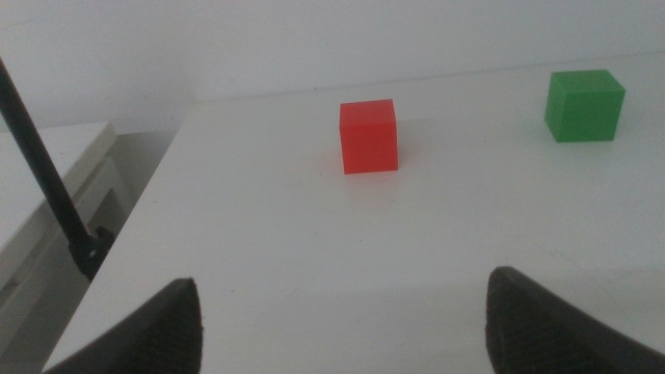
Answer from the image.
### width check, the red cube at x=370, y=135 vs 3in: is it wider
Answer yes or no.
No

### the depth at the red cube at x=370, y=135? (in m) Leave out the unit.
0.43

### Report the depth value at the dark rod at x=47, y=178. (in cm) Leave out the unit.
43

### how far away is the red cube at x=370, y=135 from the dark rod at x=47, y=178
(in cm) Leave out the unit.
29

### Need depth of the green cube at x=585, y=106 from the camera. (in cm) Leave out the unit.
43

